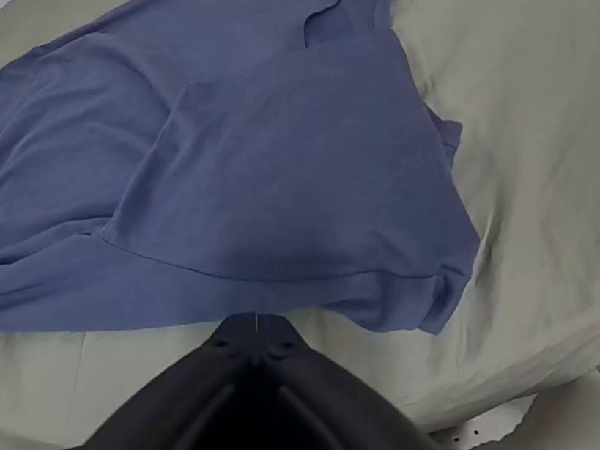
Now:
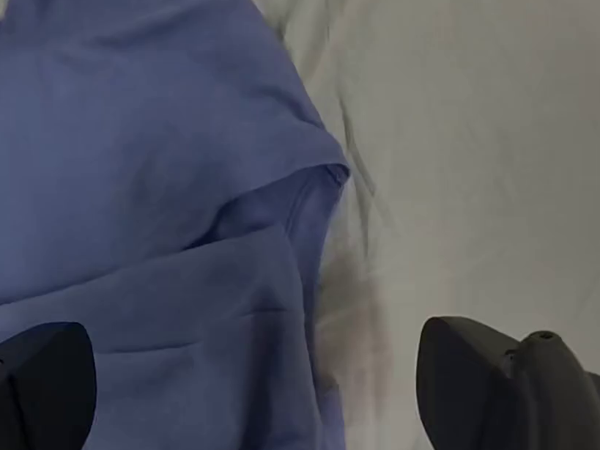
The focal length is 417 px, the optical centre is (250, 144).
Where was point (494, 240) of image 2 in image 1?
out of view
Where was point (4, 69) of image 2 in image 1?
out of view
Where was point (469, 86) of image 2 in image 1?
out of view
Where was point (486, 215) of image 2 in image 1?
out of view
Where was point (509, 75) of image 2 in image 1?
out of view
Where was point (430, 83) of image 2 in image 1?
out of view
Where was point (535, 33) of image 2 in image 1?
out of view
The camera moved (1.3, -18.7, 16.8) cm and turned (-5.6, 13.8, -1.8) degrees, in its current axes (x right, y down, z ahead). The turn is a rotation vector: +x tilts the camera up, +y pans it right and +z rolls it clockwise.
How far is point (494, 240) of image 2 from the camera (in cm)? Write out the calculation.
Match in image 1: out of view, so can't triangulate
Depth by eye ≈ 14.6 cm
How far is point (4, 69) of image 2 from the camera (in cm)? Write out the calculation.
Match in image 1: out of view, so can't triangulate
Depth by eye ≈ 25.4 cm
